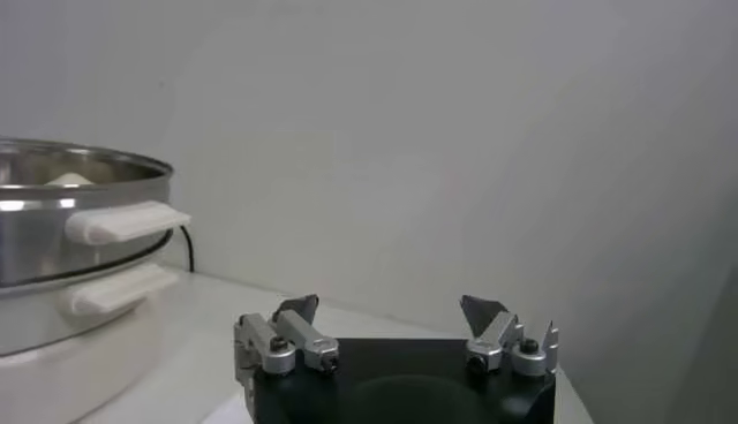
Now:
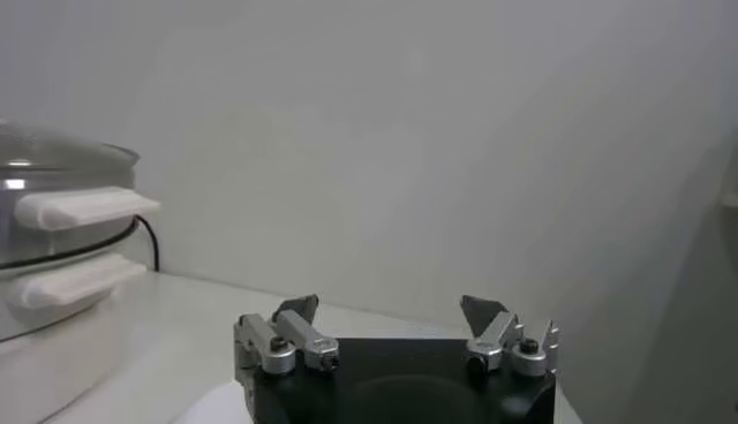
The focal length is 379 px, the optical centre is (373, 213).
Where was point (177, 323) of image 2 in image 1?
[208, 324]
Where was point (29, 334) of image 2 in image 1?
[77, 336]
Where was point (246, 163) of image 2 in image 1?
[275, 171]
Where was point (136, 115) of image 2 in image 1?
[174, 125]
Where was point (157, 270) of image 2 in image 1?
[192, 271]
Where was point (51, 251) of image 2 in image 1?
[96, 261]
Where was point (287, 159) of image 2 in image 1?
[314, 168]
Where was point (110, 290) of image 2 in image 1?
[146, 297]
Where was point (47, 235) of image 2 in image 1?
[93, 248]
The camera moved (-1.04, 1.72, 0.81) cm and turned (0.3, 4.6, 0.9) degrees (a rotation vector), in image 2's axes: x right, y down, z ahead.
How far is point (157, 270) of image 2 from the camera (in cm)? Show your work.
In image 1: (192, 271)
Lens distortion: small
Corrected for the turn = (192, 271) rotated by (-0.3, -4.6, -0.9) degrees = (154, 279)
Parallax in y = 279 - 270 = 9 px, too small to triangulate
Estimated depth: about 63.4 cm
